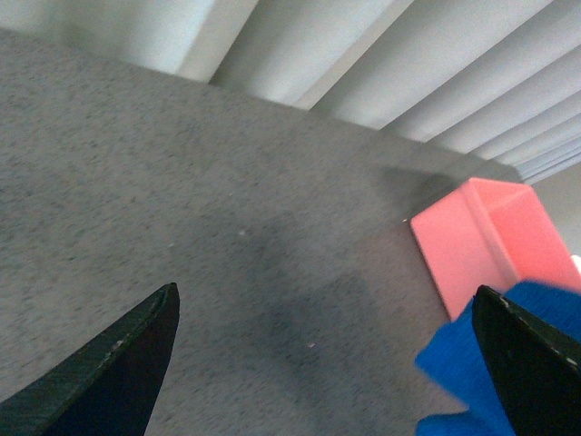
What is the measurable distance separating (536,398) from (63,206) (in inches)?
10.99

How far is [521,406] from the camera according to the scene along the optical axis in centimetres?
8.1

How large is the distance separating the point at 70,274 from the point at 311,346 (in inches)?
7.94

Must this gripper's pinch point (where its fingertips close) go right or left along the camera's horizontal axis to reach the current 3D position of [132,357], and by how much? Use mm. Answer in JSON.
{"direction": "left", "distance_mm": 41}

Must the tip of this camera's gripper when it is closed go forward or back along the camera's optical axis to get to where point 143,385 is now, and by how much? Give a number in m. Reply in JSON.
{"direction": "back", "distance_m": 0.021}

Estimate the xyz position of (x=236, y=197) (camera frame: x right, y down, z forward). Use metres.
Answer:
(-0.052, -0.025, 0.352)

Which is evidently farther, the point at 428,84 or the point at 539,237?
the point at 539,237

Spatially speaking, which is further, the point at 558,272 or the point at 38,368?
the point at 558,272

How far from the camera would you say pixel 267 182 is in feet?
1.276

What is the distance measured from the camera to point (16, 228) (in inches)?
9.02

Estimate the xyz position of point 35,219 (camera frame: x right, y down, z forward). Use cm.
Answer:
(-16.8, -0.3, 23.8)

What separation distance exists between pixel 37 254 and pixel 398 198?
45.2 cm

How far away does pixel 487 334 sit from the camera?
0.092 meters

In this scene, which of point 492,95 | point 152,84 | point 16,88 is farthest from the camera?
point 492,95

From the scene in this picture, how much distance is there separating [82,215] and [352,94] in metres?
0.395

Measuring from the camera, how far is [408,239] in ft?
1.647

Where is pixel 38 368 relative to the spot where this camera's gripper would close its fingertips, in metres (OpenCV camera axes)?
(-0.152, 0.061, 0.102)

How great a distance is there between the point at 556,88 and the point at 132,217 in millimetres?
713

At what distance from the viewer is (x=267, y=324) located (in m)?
0.309

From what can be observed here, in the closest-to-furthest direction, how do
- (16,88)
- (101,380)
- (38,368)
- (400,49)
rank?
(101,380)
(38,368)
(16,88)
(400,49)

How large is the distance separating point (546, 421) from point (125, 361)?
3.44 inches

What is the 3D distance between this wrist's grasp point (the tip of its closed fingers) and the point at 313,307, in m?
0.253

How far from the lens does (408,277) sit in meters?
0.461

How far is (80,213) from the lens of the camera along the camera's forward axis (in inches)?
10.10

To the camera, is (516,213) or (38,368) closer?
(38,368)

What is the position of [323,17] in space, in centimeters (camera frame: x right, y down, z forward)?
(3.4, -20.6, 36.1)

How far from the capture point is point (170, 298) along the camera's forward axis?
93 mm
